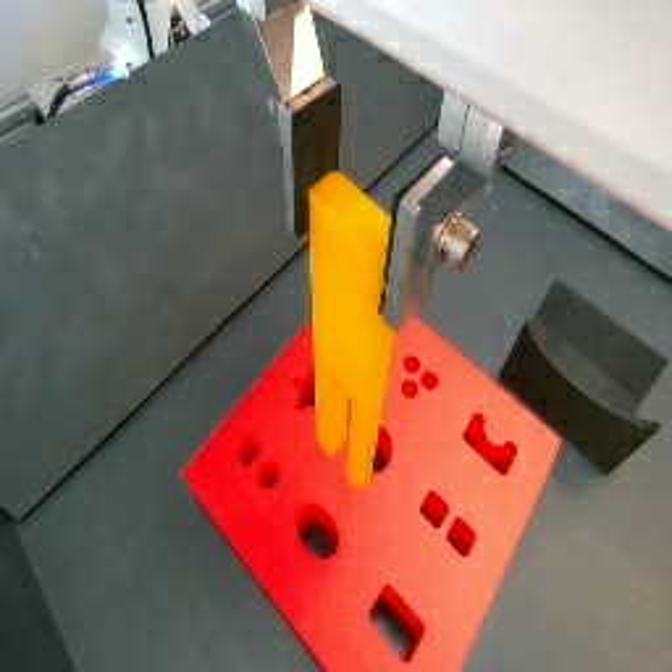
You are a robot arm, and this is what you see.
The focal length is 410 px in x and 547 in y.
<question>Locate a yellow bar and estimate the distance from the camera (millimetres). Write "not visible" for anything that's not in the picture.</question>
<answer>(350, 316), 166 millimeters</answer>
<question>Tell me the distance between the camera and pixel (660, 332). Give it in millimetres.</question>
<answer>approximately 468 millimeters</answer>
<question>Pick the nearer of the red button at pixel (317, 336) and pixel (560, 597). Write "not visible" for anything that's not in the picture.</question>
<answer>not visible</answer>
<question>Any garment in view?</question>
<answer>no</answer>
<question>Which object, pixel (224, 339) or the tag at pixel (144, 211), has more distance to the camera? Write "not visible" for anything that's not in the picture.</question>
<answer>not visible</answer>
